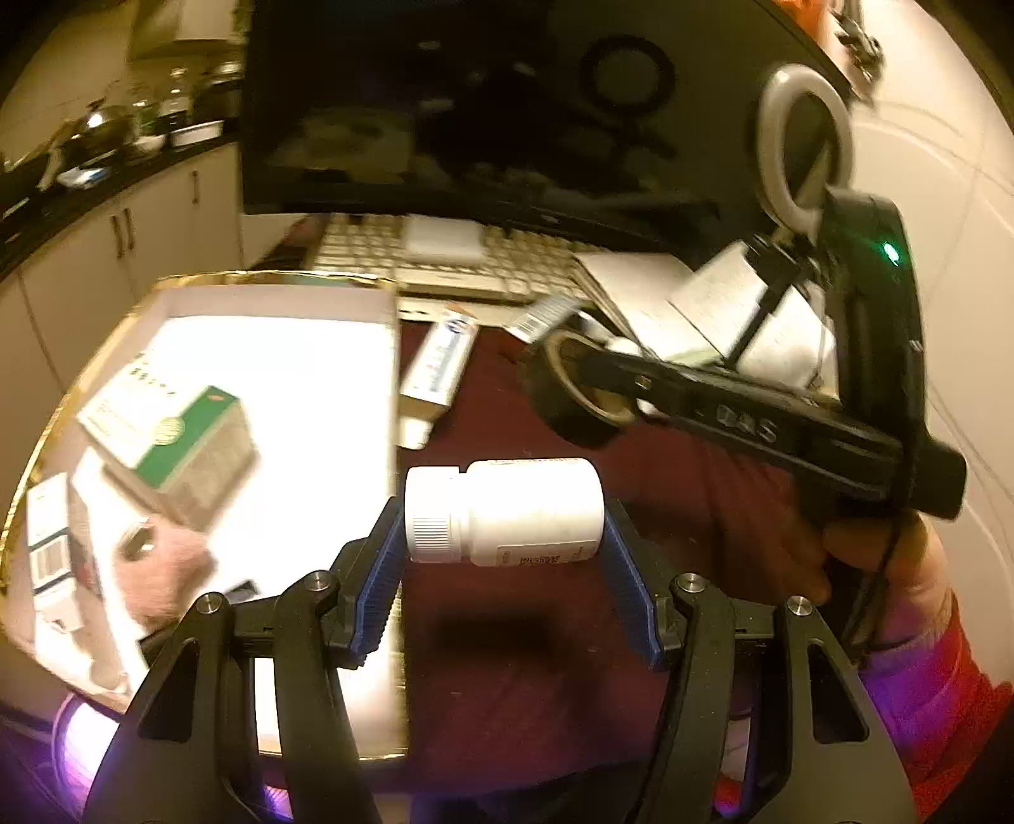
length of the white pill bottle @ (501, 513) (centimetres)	5.6
